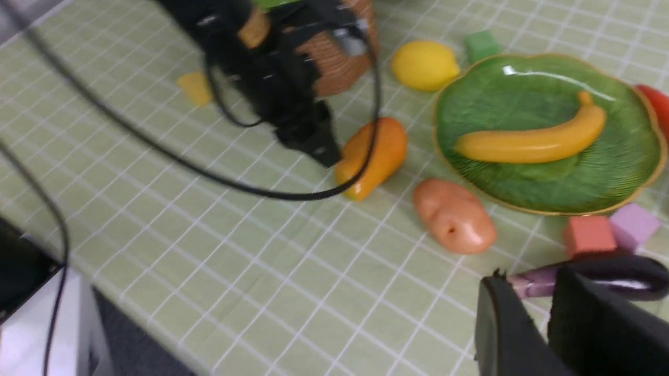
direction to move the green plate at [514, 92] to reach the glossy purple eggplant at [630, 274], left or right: right
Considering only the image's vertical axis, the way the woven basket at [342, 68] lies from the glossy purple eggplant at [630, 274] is up.
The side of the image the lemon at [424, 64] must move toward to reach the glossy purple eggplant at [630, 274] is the right.
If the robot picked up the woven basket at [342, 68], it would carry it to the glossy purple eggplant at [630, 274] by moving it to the right in the frame.
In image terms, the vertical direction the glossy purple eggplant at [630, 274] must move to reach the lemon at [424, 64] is up.
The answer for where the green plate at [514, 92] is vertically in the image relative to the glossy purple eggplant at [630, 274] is up.
